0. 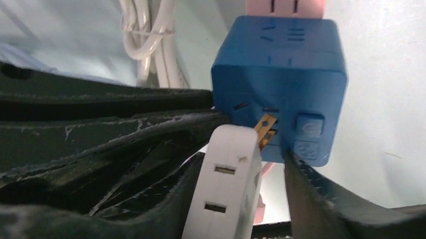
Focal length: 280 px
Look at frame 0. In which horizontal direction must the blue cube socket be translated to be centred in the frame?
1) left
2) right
1) left
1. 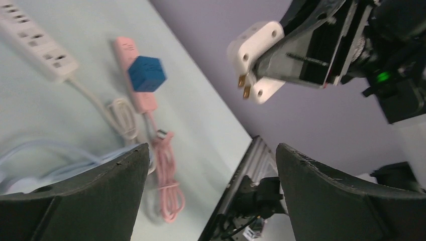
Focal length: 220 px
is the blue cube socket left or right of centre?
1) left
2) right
1) left
